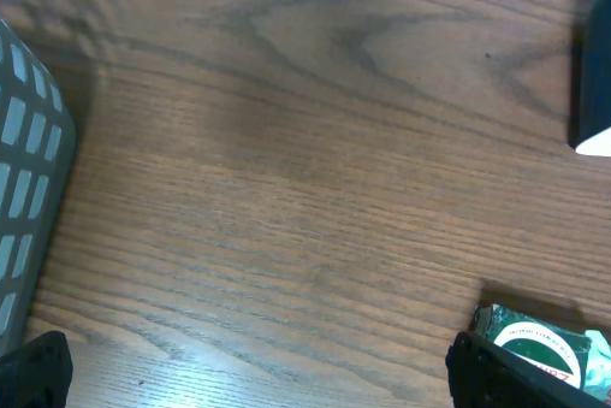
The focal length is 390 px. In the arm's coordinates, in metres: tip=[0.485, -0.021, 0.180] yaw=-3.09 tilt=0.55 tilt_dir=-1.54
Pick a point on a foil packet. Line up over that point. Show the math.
Foil packet: pixel (574, 355)
Spot straight below the gripper: (250, 288)
Gap right in the image ≈ 0.204 m
Gap up in the image ≈ -0.039 m
Image right, in the arm's axes = (cos(yaw), sin(yaw)) = (cos(-3.09), sin(-3.09)) = (-0.999, -0.052)
Image up, in the arm's axes = (-sin(yaw), cos(yaw)) = (0.052, -0.999)
Move = gap right × image right + gap up × image up = 0.204 × (-0.999, -0.052) + (-0.039) × (0.052, -0.999) = (-0.206, 0.028) m
New position = tip + move = (0.485, -0.021) + (-0.206, 0.028) = (0.279, 0.007) m
Length of the move = √((-0.206)² + 0.028²) = 0.208 m
Lined up before the move (within 0.02 m)? 0.208 ≥ 0.02, so no
